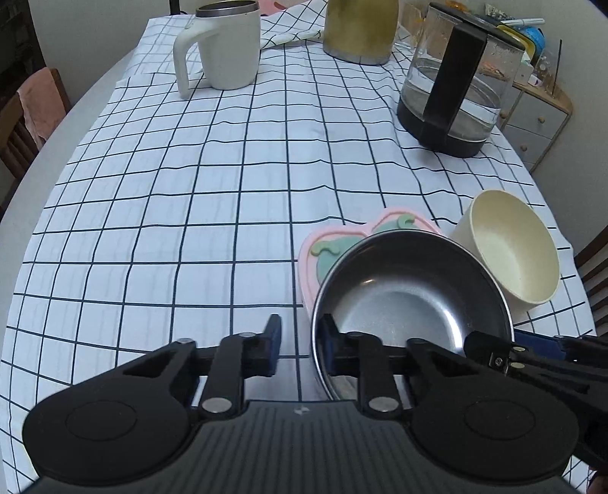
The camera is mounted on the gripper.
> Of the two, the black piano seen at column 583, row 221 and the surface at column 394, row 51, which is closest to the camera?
Not in the image
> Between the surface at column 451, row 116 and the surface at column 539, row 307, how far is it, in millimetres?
216
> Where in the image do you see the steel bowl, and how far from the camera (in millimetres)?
column 410, row 300, 181 mm
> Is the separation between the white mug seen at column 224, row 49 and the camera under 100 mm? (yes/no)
No
